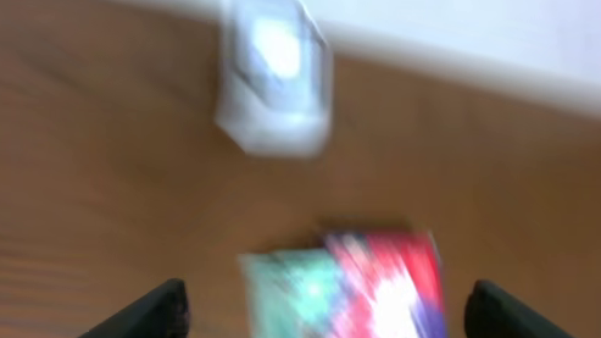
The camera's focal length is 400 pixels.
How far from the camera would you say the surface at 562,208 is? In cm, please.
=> ~57.7 cm
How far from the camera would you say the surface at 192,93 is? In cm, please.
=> ~42.3 cm
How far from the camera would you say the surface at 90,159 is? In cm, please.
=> ~36.6 cm
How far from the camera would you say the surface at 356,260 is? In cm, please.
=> ~36.0 cm
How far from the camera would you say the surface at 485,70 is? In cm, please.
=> ~60.8 cm
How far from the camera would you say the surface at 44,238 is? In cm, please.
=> ~33.3 cm
